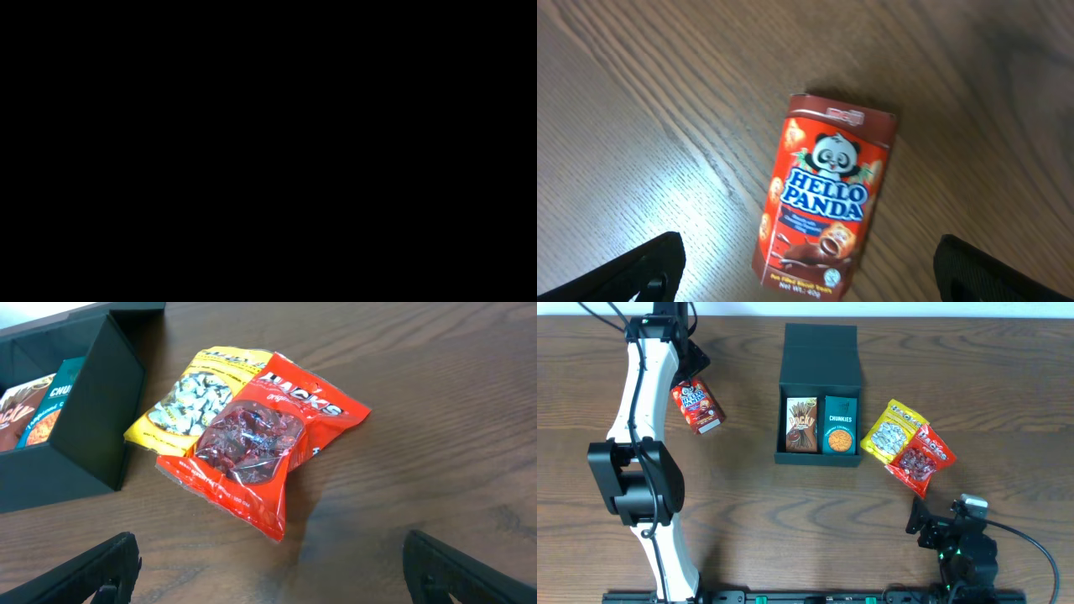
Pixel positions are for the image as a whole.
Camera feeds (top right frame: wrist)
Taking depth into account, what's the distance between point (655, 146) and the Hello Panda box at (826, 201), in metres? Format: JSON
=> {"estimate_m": 0.154}
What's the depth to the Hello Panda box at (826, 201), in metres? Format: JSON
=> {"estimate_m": 0.190}
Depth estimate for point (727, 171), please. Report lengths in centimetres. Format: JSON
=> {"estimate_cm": 23.2}
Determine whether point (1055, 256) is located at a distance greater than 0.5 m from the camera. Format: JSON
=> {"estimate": false}
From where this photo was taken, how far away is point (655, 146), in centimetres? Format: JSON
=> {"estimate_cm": 23.1}
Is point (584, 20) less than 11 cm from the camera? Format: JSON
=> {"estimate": false}
